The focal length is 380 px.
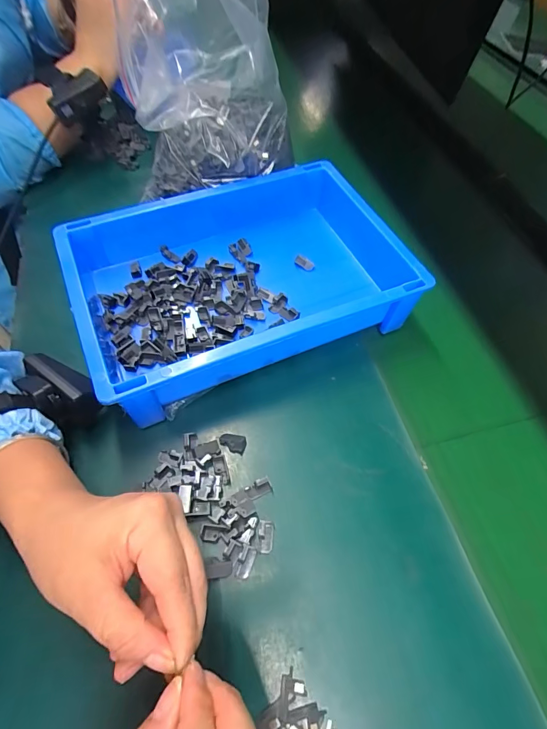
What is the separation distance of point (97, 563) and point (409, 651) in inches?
8.42

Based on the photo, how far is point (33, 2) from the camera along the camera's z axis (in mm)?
656

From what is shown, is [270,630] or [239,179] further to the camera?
[239,179]

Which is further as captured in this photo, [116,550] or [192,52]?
[192,52]

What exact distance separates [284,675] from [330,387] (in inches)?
8.58

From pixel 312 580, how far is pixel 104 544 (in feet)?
0.528

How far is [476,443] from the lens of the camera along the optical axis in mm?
346

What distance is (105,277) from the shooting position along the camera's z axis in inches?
15.96

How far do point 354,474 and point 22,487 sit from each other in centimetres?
23.4

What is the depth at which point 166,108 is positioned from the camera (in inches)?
16.03

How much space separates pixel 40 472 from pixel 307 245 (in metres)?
0.340

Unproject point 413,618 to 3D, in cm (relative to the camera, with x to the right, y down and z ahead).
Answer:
(9.8, 17.8, 26.4)

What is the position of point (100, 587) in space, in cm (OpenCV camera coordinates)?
(-8.2, 10.6, 18.0)

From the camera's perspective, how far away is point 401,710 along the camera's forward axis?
0.237m

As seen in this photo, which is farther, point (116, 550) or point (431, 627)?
point (431, 627)

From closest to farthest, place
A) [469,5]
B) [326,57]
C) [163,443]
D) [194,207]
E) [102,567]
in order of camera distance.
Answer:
[102,567] → [163,443] → [194,207] → [469,5] → [326,57]

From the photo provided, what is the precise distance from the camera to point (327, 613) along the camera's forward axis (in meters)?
0.267

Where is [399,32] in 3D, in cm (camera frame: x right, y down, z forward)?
(26.2, -68.9, 78.2)

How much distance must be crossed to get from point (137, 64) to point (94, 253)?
0.680 ft

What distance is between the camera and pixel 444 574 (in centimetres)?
27.5

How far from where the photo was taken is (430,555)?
28.2 cm

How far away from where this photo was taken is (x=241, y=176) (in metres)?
0.416

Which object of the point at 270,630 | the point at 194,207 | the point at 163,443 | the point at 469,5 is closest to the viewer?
the point at 270,630
